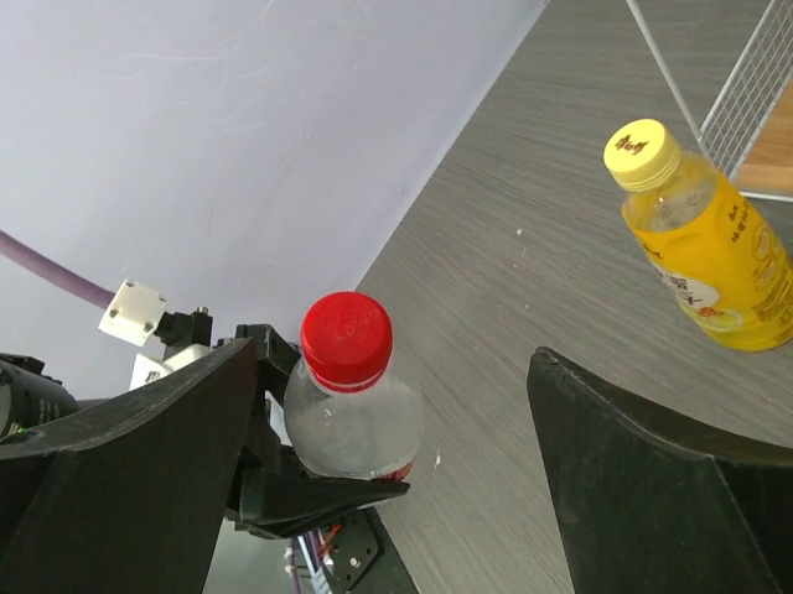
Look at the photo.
Q: If the yellow cap near (642, 154) were moved slightly rightward in the frame, would it get farther from the red cap near (345, 333) in the image?
A: Yes.
Q: Sliding the yellow bottle near (711, 248) away from the red cap near (345, 333)? Push it right or left, as the camera sees it?
A: Right.
Q: If the two objects were actually the same size, which would look smaller in the image, the yellow bottle near (711, 248) or the red cap near (345, 333)?
A: The yellow bottle.
Q: With view-space z negative in front of the camera, would the red cap near (345, 333) or the yellow bottle near (711, 248) have a z of greater magnitude? Answer the red cap near (345, 333) or the yellow bottle near (711, 248).
A: The yellow bottle.
